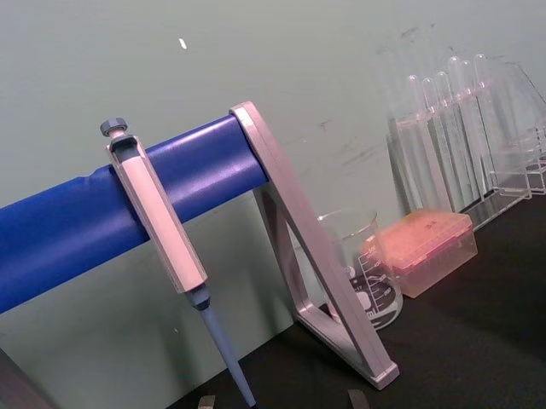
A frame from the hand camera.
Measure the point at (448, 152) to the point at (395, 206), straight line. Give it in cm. 13.0 centimeters.
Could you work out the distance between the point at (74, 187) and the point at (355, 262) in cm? 30.9 centimeters.
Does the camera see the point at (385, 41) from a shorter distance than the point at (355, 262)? No.
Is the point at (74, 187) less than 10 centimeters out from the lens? No.
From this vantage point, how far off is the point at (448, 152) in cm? 57.5 centimeters.
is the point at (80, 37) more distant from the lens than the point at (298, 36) No.
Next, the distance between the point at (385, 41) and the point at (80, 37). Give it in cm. 43.2 centimeters.
